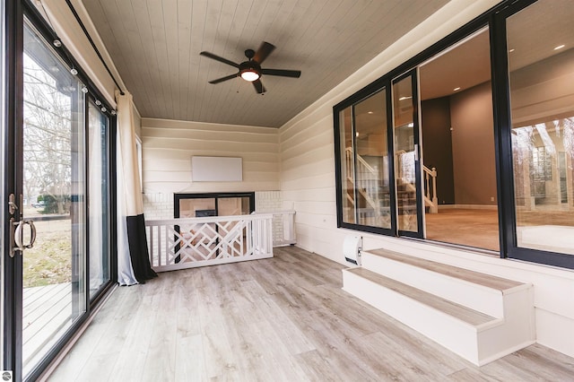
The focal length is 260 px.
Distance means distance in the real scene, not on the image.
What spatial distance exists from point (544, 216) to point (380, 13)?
2.26 m

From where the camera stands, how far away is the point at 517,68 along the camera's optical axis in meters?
2.04

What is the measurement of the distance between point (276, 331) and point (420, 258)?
1641 millimetres

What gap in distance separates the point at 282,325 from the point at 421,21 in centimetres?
328

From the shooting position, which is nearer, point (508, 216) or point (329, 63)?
point (508, 216)

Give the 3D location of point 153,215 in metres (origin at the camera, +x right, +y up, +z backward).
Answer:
(-2.90, -0.54, -5.60)

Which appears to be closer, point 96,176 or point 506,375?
point 506,375

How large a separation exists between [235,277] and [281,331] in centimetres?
162

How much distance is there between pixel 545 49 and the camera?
2.01 meters

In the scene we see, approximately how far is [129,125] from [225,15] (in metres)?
1.94

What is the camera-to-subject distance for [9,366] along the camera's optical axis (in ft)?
4.32

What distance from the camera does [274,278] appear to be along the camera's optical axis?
349 centimetres

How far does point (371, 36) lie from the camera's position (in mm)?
2891

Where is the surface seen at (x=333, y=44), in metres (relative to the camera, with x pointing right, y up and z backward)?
(0.54, 1.72, -3.03)

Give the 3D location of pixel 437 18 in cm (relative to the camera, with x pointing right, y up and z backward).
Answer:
(149, 172, -256)

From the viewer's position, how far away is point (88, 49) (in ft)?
8.00

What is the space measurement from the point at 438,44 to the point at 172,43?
282cm

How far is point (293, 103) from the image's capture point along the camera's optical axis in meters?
4.94

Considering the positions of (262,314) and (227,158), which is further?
(227,158)

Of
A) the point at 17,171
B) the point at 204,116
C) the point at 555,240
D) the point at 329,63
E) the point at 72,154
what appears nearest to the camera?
the point at 17,171

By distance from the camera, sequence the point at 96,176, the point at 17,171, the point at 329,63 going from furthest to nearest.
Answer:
the point at 329,63
the point at 96,176
the point at 17,171

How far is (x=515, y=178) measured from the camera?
1.99 metres

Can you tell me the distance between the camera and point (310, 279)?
341 cm
